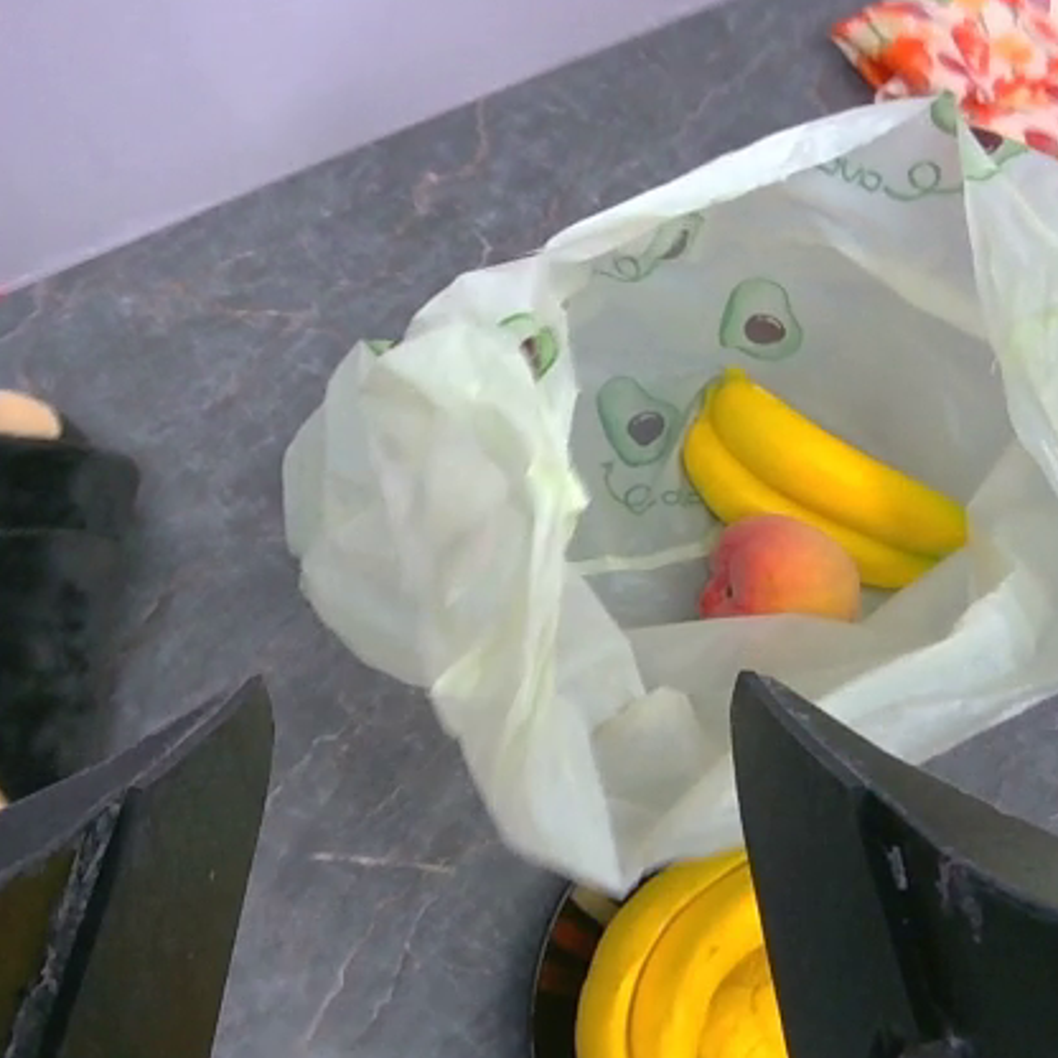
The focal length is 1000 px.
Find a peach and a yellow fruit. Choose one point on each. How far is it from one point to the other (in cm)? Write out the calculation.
Peach: at (776, 565), depth ≈ 47.1 cm
Yellow fruit: at (776, 443), depth ≈ 51.1 cm
Offset in the image plane ≈ 6.4 cm
Depth offset = 51.1 - 47.1 = 4.0 cm
Total distance = √(offset in the image plane² + depth offset²) = √(6.4² + 4.0²) = 7.5 cm
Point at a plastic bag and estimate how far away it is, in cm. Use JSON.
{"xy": [499, 527], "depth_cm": 24.9}
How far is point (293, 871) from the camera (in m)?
0.47
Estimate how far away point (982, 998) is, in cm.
7.1
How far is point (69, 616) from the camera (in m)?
0.43
